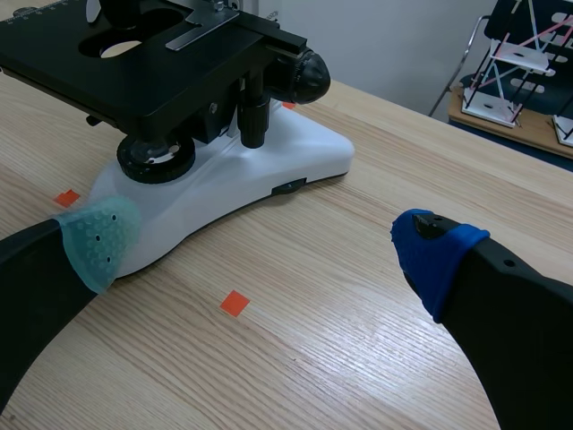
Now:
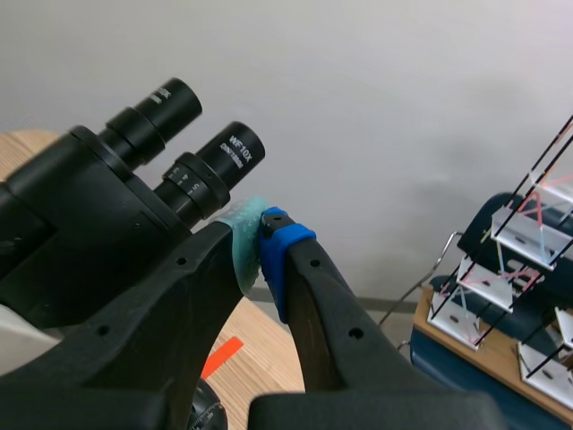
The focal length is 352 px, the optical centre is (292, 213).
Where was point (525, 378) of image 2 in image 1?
[563, 140]
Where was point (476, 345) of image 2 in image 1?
[513, 122]
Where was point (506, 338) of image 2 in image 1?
[540, 115]
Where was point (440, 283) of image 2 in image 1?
[469, 78]
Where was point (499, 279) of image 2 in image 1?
[532, 51]
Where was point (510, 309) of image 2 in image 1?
[547, 70]
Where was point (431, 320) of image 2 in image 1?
[465, 109]
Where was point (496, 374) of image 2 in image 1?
[534, 143]
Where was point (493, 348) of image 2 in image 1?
[529, 124]
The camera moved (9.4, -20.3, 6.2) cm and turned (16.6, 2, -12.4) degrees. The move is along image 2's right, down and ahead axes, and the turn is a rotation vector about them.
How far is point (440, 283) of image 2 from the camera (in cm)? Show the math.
In image 1: (469, 78)
Lens distortion: small
Without the rotation = (469, 78) rotated by (-16.6, -2, 12.4) degrees = (458, 223)
Disparity in y = 223 - 283 = -60 px
Pixels from centre = 223 - 213 = 10 px
Depth = (focal length * move down - pixels from centre * move ahead) / disparity = (352 * (-20.3) - 10 * 6.2) / (-60) = (-7145.6 - 62) / (-60) = -7207.6 / (-60) = 120.1 cm
